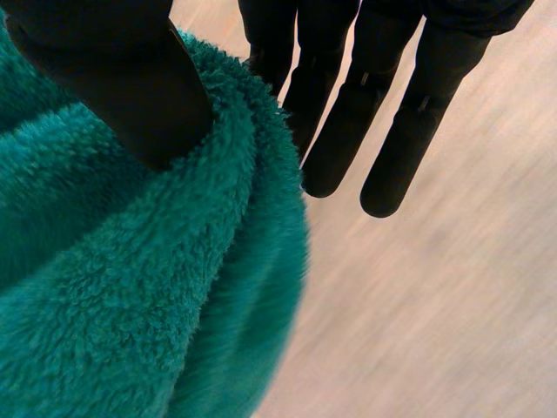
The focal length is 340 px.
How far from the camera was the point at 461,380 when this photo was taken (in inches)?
16.99

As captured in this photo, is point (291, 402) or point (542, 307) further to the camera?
point (291, 402)

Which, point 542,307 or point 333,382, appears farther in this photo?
point 333,382

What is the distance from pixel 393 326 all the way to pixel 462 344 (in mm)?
86

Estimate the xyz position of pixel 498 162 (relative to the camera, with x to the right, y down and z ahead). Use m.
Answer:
(0.304, -0.060, 0.464)

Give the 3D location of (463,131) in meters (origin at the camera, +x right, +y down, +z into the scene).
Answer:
(0.270, -0.107, 0.490)

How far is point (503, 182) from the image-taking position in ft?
1.498

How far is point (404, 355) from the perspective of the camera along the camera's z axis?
0.464 meters

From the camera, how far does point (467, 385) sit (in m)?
0.428

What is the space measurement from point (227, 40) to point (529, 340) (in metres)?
0.719

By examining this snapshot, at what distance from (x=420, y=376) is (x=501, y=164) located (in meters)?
0.306

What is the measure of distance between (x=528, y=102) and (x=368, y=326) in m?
0.380

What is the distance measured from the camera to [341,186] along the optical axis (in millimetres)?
549

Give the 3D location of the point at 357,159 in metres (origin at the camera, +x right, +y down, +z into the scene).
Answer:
(0.130, -0.074, 0.548)

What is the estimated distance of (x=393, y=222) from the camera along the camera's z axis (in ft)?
1.658

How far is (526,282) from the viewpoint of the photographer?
0.424 m

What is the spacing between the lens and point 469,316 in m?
0.442

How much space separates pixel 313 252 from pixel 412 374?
8.47 inches

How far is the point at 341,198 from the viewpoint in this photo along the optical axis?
1.788 feet

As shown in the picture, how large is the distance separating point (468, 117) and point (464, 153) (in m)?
0.056
